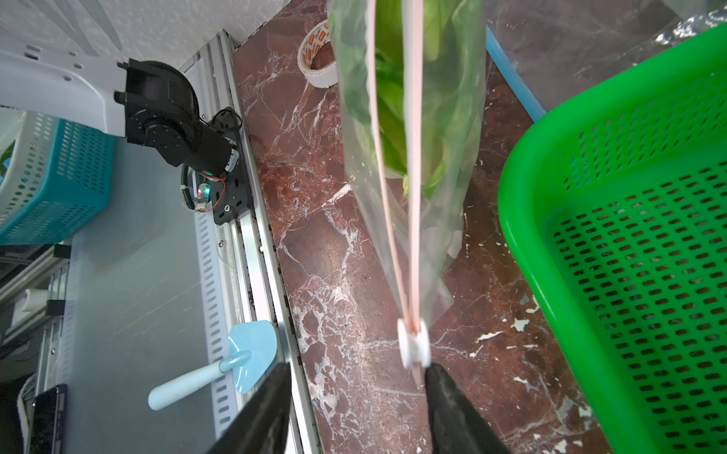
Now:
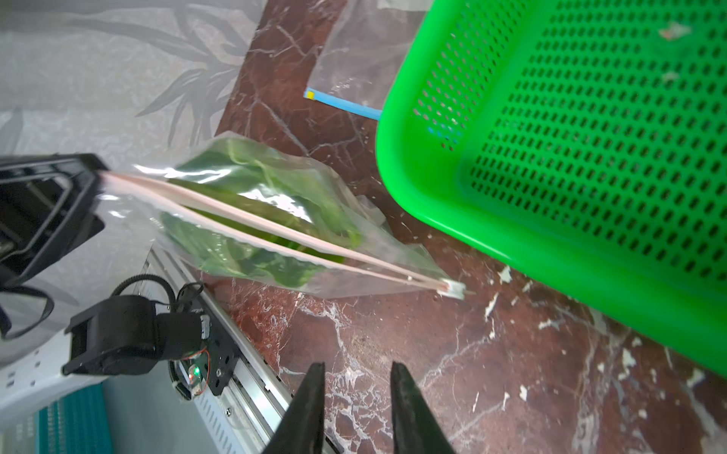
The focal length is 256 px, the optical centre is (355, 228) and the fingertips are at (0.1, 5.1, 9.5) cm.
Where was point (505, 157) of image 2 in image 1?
[607, 235]
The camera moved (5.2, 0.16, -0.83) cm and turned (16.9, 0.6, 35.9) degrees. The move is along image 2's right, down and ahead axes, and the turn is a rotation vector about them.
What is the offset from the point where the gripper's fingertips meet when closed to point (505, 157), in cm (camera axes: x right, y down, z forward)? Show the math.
In image 1: (607, 235)
Lens distortion: small
Without the rotation = (607, 235) rotated by (-16.9, -0.6, -35.9) degrees = (573, 162)
Parallax in x = 573 - 505 = 68 px
Pixels from centre = 573 - 355 = 218 px
Depth = (focal length * move right - pixels from centre * move ahead) / parallax = (256 * 5.2 - 218 * (-0.83)) / 68 = (1331.2 - (-180.94)) / 68 = 1512.14 / 68 = 22.2 cm
Right of the camera: about 13.1 cm
Down from the camera: about -5.8 cm
Offset = (right, down, depth) - fingertips = (13.1, -5.8, 22.2) - (0.1, 5.1, 9.5) = (13.0, -10.9, 12.7) cm
If I closed now, would that point be between the fingertips? no
